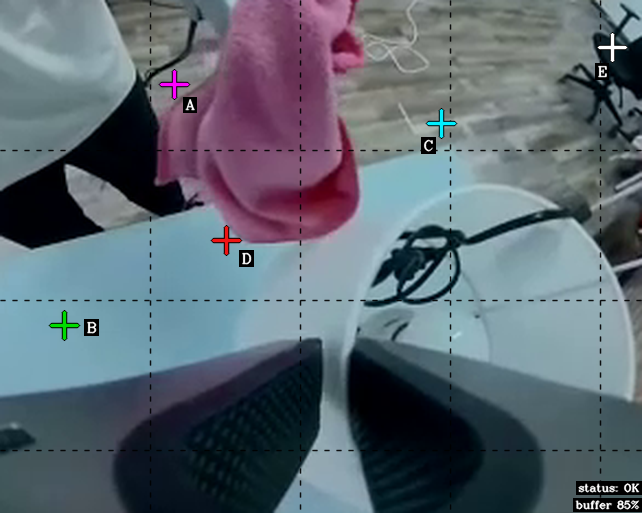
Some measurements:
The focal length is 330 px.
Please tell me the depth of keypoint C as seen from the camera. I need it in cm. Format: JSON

{"answer_cm": 150.8}

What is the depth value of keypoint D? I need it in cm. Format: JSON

{"answer_cm": 44.1}

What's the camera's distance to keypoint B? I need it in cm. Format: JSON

{"answer_cm": 37.7}

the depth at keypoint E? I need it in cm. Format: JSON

{"answer_cm": 147.4}

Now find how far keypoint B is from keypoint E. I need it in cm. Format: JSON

{"answer_cm": 297.3}

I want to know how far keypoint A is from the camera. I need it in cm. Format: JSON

{"answer_cm": 129.2}

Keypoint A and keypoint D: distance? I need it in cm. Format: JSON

{"answer_cm": 125.1}

